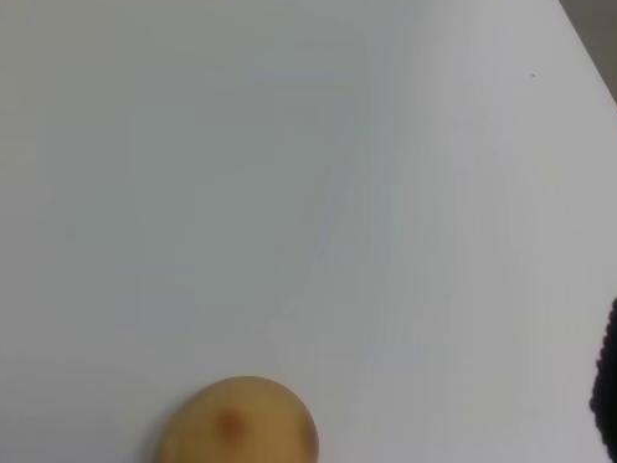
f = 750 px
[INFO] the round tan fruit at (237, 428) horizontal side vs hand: Left
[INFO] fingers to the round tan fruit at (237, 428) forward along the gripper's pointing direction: 14.6 centimeters
